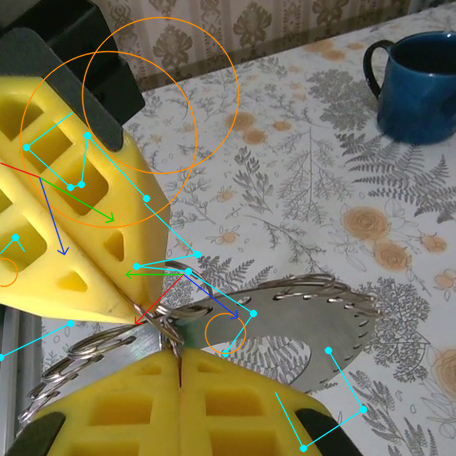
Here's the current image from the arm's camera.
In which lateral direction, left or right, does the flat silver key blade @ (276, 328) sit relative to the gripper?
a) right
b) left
a)
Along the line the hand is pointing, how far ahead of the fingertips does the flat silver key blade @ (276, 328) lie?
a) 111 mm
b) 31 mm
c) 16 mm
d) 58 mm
b)
